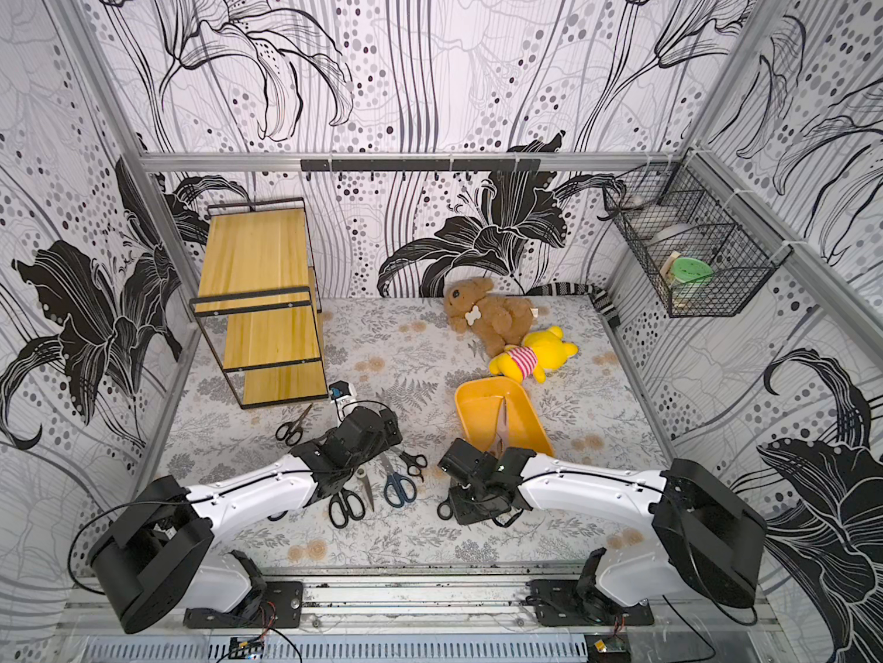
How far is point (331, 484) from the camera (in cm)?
61.9
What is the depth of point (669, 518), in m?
0.434
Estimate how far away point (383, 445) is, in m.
0.685
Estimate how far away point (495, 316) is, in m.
1.049
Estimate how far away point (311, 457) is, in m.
0.641
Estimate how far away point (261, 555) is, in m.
0.814
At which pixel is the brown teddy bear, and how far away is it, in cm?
(499, 323), 103.4 cm
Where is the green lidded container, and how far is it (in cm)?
(685, 274), 79.8 cm
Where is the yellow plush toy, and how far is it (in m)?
(537, 354), 1.030 m
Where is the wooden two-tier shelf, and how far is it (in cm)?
(262, 320), 95.7 cm
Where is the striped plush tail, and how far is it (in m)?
(549, 288), 1.238 m
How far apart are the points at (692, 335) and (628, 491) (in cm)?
64.2
